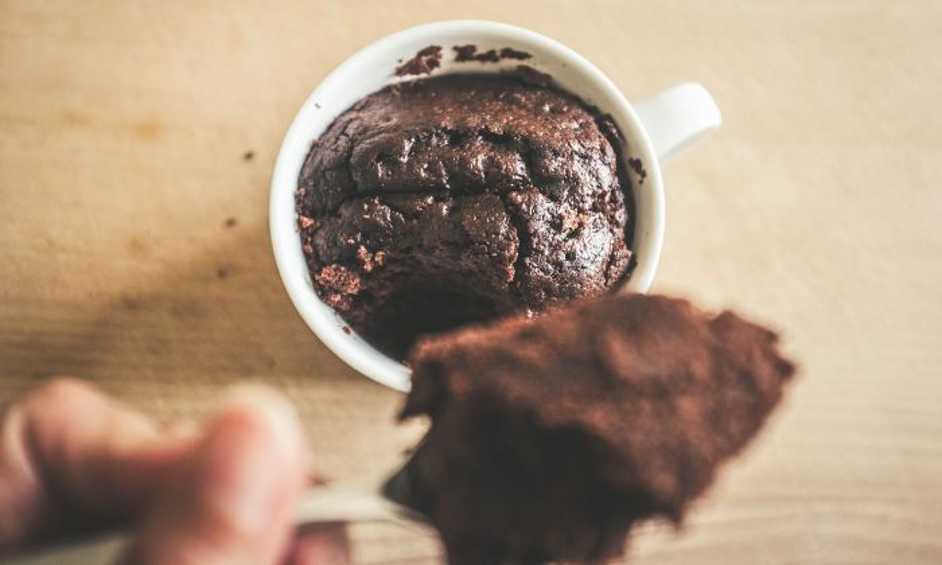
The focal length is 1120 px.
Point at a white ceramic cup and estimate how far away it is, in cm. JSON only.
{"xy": [549, 57], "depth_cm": 24.3}
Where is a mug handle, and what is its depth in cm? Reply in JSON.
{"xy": [678, 119], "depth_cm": 24.5}
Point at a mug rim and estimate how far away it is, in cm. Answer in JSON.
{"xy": [302, 144], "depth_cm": 24.4}
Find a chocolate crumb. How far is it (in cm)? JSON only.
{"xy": [487, 55], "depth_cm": 25.0}
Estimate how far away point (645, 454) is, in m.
0.18
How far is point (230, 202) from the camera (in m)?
0.28
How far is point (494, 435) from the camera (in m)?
0.19
